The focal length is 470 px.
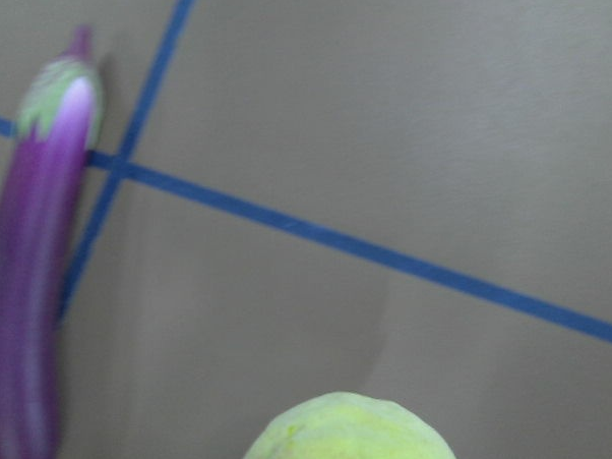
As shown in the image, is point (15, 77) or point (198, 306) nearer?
point (198, 306)

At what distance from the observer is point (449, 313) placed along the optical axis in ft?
0.86

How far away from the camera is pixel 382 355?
26.5 cm

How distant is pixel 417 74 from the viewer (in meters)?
0.28

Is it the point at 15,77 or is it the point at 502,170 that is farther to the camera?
the point at 15,77

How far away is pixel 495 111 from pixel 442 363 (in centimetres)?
14.8

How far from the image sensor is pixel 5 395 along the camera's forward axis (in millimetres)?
263

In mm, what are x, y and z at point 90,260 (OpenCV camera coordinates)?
(-130, 18, 284)

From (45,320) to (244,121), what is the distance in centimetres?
16.5

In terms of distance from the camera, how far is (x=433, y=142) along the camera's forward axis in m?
0.27

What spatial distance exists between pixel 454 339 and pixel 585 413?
78 mm

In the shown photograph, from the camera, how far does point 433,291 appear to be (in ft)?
0.87

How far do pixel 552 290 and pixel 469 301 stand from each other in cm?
4.6

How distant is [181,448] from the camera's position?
0.27 meters

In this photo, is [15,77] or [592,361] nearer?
[592,361]

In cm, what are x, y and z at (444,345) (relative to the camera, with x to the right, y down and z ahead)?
(7.8, 6.5, 26.2)

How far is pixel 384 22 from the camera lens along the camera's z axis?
0.28 m

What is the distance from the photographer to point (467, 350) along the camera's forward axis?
26.1 cm

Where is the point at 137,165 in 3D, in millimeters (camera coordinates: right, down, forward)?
(-103, -39, 287)

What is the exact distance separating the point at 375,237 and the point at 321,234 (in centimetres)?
3.1

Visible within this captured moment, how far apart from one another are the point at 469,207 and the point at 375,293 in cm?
7.3
